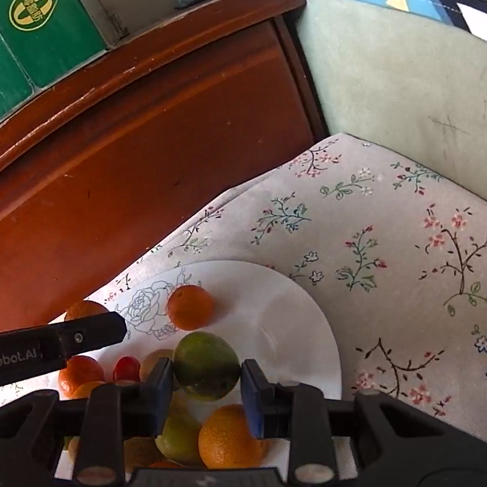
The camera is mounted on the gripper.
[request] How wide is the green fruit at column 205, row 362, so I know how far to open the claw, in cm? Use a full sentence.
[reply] To grasp the green fruit at column 205, row 362, the gripper must open about 3 cm.
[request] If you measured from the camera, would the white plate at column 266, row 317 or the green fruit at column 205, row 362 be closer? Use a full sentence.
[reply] Out of the white plate at column 266, row 317 and the green fruit at column 205, row 362, closest to the camera is the green fruit.
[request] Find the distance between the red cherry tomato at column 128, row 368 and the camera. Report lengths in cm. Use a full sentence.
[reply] The distance between the lens and the red cherry tomato at column 128, row 368 is 22 cm.
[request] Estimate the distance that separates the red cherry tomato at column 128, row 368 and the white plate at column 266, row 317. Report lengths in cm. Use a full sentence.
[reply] distance from the red cherry tomato at column 128, row 368 to the white plate at column 266, row 317 is roughly 9 cm
